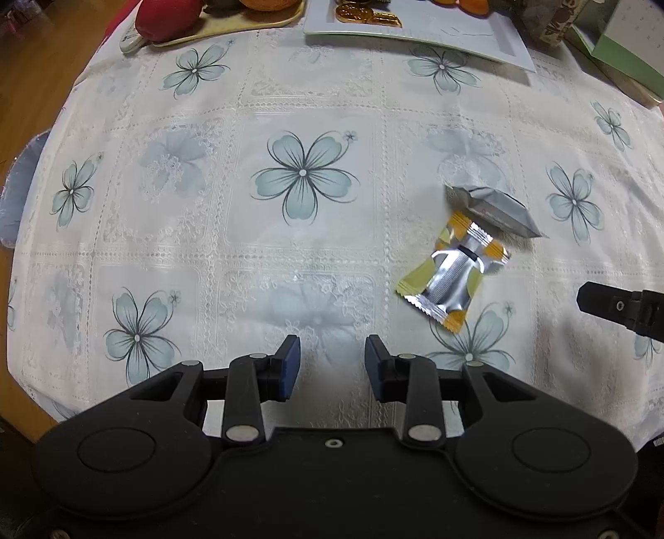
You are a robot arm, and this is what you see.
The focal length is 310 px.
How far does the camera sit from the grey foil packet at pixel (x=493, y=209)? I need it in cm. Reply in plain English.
19.9 centimetres or so.
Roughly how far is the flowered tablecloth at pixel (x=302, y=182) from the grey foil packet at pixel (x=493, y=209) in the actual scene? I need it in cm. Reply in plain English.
About 14.3 centimetres apart.
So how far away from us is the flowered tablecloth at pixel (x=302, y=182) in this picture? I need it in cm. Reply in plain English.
I'd say 22.9 centimetres.
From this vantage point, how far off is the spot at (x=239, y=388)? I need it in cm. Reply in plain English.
About 8.1 centimetres.
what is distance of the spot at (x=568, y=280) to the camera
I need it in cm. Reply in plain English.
21.5 centimetres from the camera.
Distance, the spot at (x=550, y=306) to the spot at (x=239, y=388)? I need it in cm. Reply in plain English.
I get 24.4 centimetres.
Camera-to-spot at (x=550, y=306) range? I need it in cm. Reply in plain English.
Roughly 21.1 centimetres from the viewpoint.
